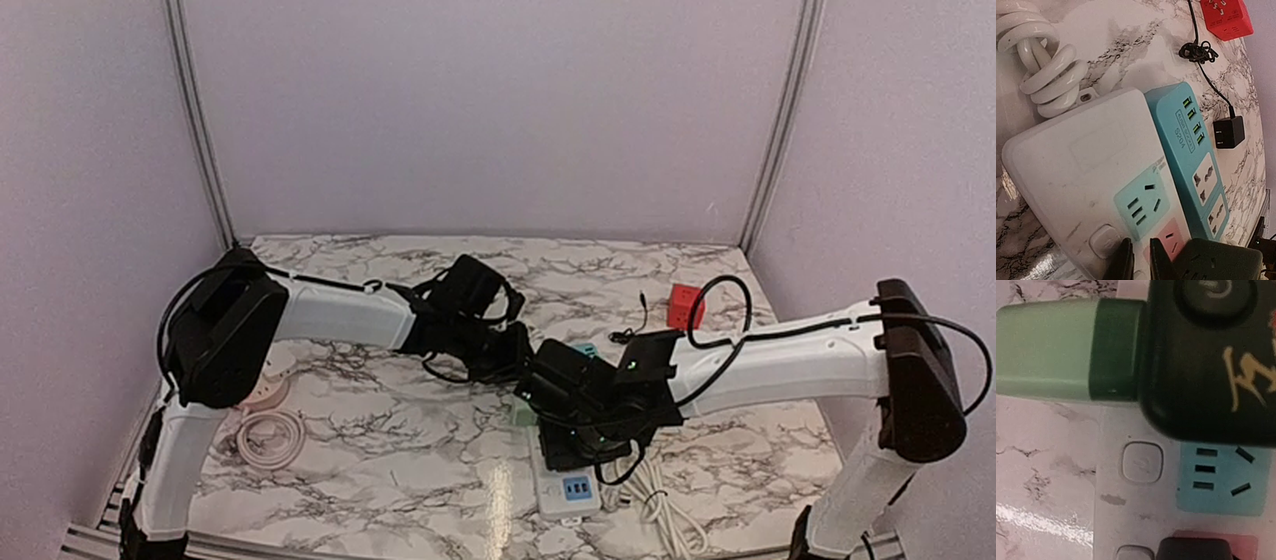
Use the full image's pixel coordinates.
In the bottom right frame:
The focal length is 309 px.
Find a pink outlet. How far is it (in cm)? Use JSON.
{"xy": [1247, 547], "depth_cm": 11.4}
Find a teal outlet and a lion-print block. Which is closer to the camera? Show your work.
Teal outlet: at (1221, 479), depth ~ 11.1 cm
Lion-print block: at (1270, 327), depth ~ 5.3 cm
Comparison: 5.3 < 11.1
Closer to the camera: lion-print block
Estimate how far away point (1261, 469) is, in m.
0.112
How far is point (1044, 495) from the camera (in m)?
0.146
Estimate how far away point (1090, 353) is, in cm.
6.9
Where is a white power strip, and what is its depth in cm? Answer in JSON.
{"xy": [1114, 515], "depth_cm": 11.3}
